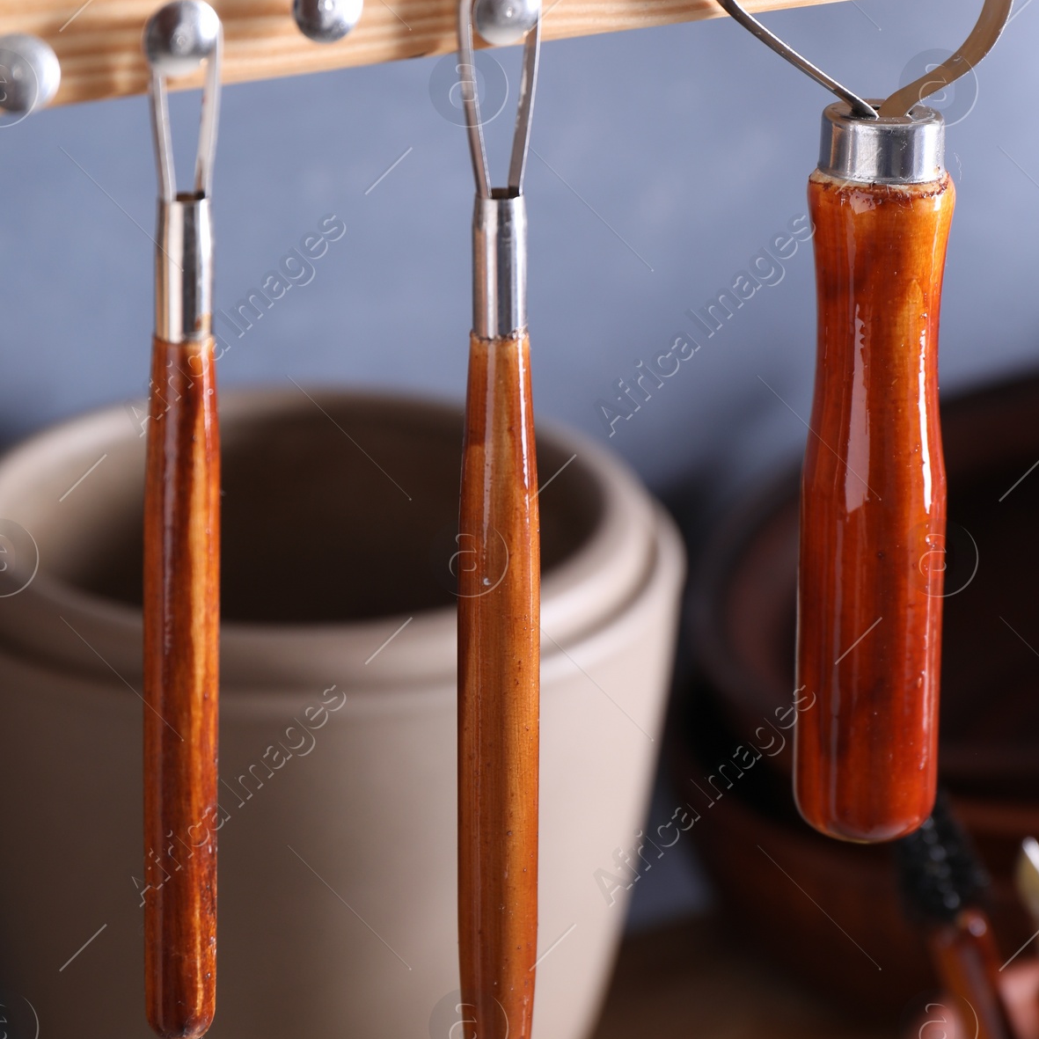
(1) Work out how long the metal ferrule located at (184, 268) is.
[A] 0.02 m [B] 0.01 m
Solution: [A]
(2) how wide is the metal ferrule located at (184, 268), more than 0.02 m?
[A] Yes [B] No
Solution: [B]
